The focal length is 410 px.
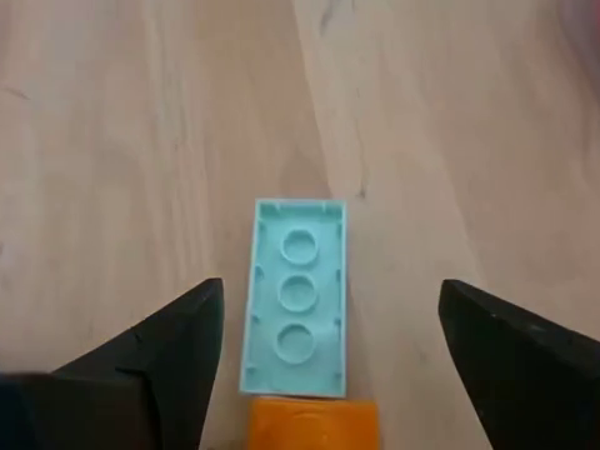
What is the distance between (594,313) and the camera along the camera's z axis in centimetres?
13.7

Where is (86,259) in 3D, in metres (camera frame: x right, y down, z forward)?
(-0.081, 0.013, 0.152)

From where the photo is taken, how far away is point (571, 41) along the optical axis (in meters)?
0.179

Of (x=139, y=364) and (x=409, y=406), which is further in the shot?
(x=409, y=406)

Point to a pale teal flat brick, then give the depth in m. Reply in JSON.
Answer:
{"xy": [295, 296], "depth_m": 0.132}

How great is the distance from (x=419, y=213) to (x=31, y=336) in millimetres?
148

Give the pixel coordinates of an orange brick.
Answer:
(301, 424)

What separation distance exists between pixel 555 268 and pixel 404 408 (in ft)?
0.239

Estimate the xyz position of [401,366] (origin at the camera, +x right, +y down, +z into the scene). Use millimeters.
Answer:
(33, 47, 133)

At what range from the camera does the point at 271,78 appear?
17.9 cm

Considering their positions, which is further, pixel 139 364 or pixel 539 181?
pixel 539 181

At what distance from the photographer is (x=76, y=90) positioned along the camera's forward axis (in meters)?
0.182

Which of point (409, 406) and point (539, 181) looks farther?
point (539, 181)

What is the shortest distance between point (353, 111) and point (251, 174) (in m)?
0.050

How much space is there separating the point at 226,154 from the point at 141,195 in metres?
0.038

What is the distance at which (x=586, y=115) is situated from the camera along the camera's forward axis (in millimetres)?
165

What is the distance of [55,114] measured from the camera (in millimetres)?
178

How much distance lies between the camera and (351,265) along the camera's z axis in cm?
14.7

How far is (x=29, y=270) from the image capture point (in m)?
0.151
